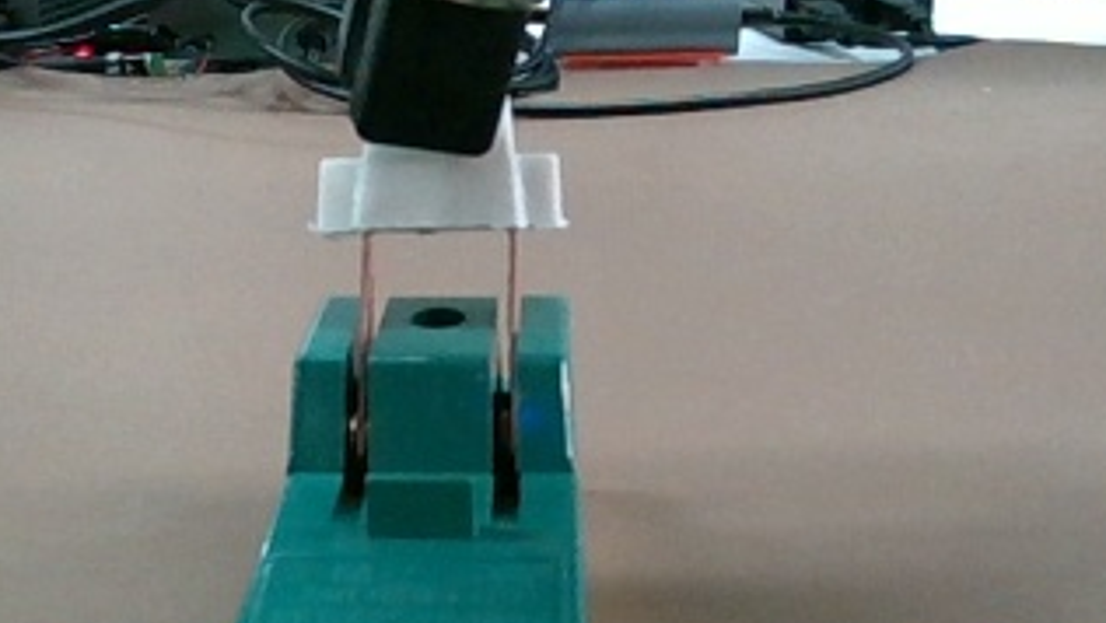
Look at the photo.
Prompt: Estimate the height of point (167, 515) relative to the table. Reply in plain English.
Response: Measured up from the table, point (167, 515) is at 0.000m.

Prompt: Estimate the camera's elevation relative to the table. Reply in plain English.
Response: The lens's height over the table is 0.127m.

